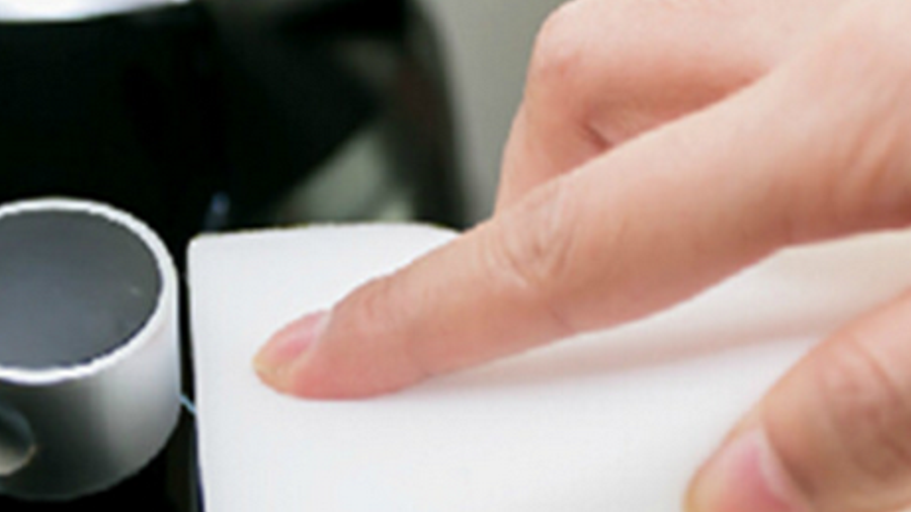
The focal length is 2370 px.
What's the spatial distance between the white sponge at (481, 473) and the silver stove knob at (48, 344), in mm?
=> 63mm.
So how far away from us is the silver stove knob in this picture, in mm?
=> 320mm.
